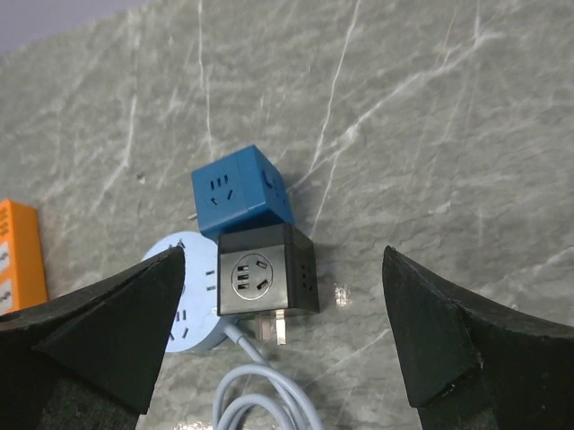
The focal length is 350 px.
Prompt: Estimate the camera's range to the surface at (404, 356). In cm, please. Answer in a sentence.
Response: The surface at (404, 356) lies at roughly 11.7 cm from the camera.

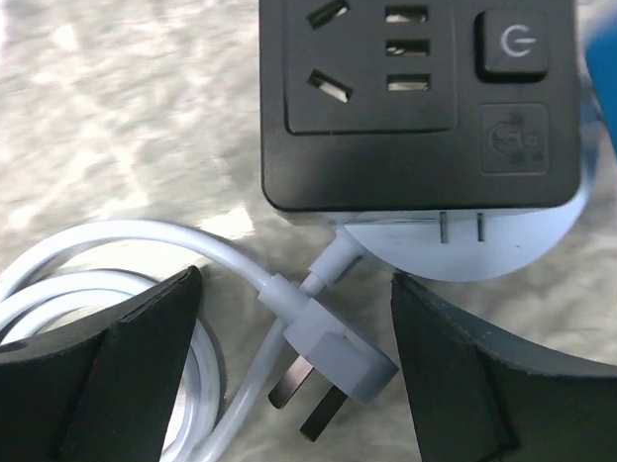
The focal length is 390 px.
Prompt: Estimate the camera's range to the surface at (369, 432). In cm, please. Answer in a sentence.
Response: The surface at (369, 432) lies at roughly 15.4 cm from the camera.

